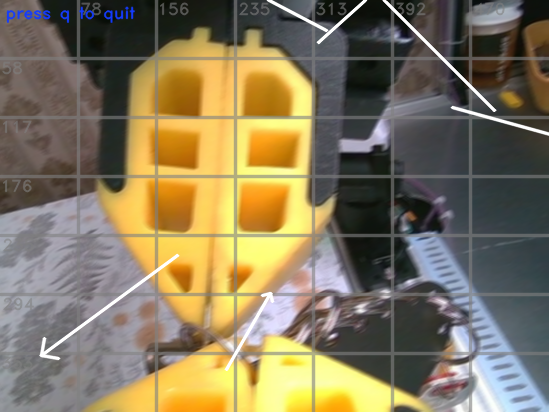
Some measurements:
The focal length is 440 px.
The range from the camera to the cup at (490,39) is 762 mm.
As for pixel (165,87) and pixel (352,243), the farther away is pixel (352,243).
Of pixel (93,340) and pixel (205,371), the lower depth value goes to pixel (205,371).
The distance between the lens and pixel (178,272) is 94 mm.
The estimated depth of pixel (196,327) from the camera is 87 mm.
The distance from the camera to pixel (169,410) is 72 mm.
